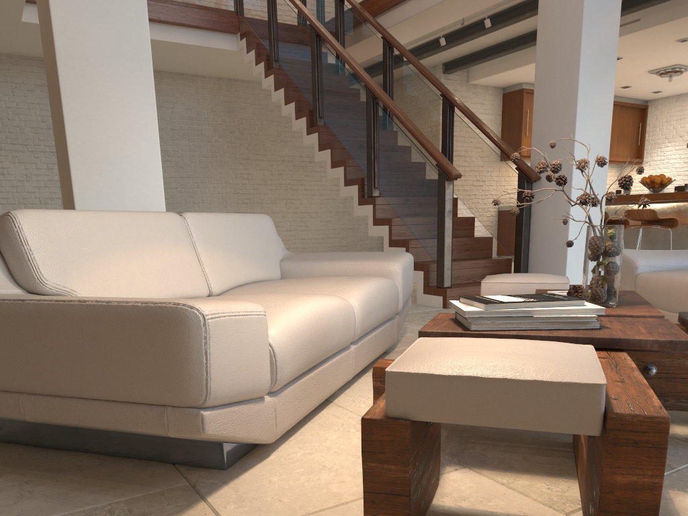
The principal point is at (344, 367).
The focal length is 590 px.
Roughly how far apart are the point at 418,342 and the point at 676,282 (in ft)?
6.40

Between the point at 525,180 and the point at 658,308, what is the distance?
2507 mm

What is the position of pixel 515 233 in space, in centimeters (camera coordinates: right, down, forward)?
(152, -118, 518)

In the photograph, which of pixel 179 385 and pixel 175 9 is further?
pixel 175 9

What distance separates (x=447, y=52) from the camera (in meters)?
8.37

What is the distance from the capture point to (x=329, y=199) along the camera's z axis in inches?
399

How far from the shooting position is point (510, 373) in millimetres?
1087

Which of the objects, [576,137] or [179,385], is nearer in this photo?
[179,385]

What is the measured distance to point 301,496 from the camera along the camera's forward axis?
1.53m

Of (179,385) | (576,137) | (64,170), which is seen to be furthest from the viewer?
(576,137)

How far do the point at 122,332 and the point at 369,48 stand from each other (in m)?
6.40

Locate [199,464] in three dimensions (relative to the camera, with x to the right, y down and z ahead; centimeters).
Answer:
(-42, 29, 172)

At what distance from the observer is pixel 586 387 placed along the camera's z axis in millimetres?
1035

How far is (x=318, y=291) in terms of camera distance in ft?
8.23

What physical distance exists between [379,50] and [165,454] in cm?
614

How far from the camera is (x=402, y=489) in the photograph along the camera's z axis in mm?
1187

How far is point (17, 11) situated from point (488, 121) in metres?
6.79

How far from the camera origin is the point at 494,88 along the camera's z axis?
9573mm

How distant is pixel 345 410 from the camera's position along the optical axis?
2217mm

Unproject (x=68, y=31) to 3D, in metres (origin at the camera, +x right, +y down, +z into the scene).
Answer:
(-1.29, -1.57, 2.75)

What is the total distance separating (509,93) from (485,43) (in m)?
1.75

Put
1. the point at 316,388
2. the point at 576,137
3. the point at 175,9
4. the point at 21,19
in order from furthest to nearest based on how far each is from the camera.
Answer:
1. the point at 175,9
2. the point at 21,19
3. the point at 576,137
4. the point at 316,388

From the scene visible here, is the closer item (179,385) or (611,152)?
(179,385)
